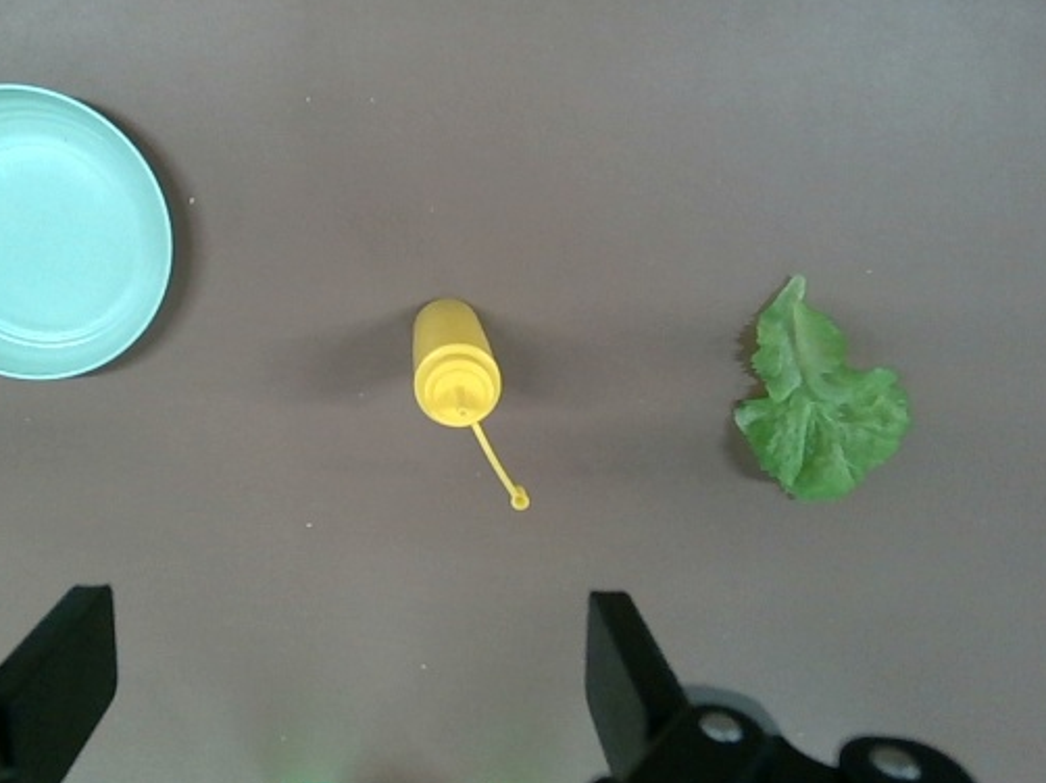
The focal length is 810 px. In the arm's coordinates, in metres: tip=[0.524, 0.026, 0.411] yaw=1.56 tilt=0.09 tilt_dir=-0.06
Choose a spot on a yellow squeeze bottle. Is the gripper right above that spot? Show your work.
Yellow squeeze bottle: pixel (459, 384)
Going straight down, the gripper lands at: (392, 281)
Error right in the image ~ 0.037 m
Error up in the image ~ -0.032 m
Image right, in the arm's axes = (cos(yaw), sin(yaw)) = (cos(1.56), sin(1.56)) = (0.011, 1.000)
Image up, in the arm's axes = (-sin(yaw), cos(yaw)) = (-1.000, 0.011)
Move = error right * image right + error up * image up = 0.037 * (0.011, 1.000) + (-0.032) * (-1.000, 0.011) = (0.032, 0.037) m
Target = tip + move = (0.524, 0.026) + (0.032, 0.037) = (0.556, 0.063) m
Distance to move = sqrt(0.032**2 + 0.037**2) = 0.049 m
Lined up (within 0.02 m)? 0.049 >= 0.02, so no
